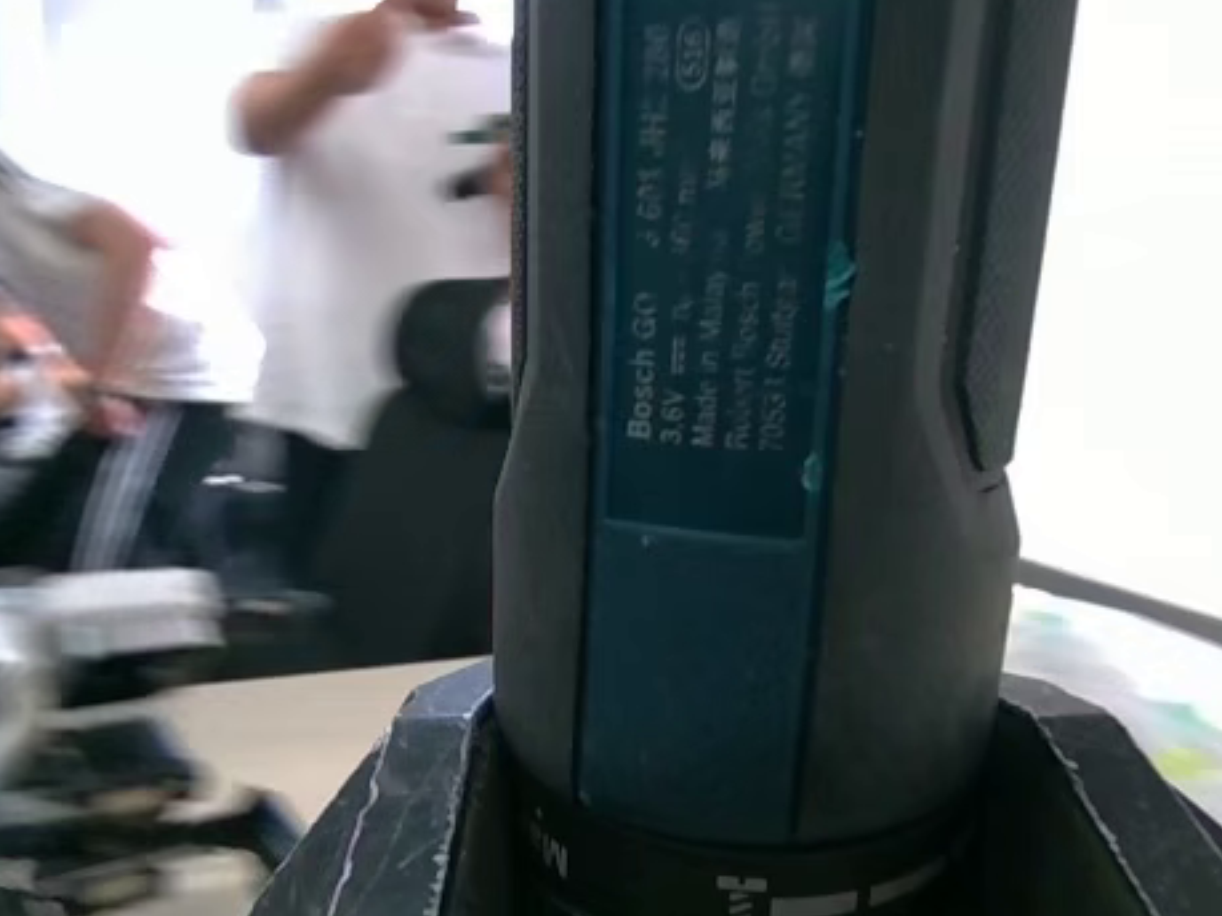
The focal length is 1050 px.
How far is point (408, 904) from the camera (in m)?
0.060
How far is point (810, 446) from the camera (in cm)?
6.1
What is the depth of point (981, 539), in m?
0.066
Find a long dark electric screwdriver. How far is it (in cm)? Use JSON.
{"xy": [784, 139], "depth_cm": 5.8}
